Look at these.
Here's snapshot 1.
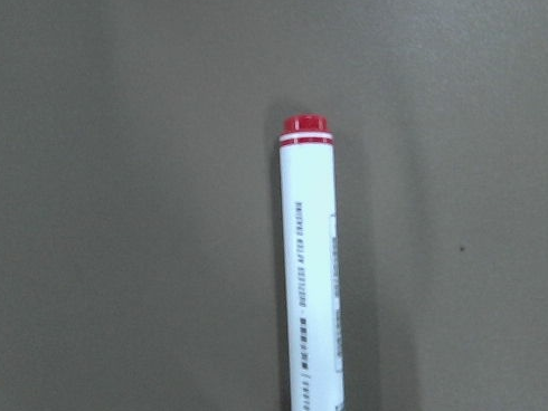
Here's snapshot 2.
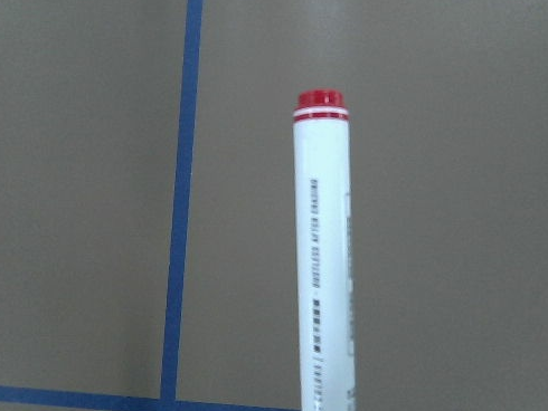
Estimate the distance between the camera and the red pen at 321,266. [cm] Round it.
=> 13 cm.
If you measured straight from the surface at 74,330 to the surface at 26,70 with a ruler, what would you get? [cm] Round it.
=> 17 cm.
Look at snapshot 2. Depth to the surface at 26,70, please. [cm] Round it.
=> 34 cm.
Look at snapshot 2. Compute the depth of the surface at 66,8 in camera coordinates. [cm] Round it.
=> 34 cm.
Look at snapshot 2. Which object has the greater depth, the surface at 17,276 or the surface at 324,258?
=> The surface at 17,276.
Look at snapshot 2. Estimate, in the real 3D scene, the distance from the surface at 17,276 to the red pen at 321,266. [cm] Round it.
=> 28 cm.
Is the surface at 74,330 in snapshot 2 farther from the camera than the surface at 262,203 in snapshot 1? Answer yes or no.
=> Yes.
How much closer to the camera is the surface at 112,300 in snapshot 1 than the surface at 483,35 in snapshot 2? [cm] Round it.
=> 16 cm.
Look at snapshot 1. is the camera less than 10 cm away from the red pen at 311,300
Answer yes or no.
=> No.
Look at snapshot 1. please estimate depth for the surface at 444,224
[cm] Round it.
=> 16 cm.
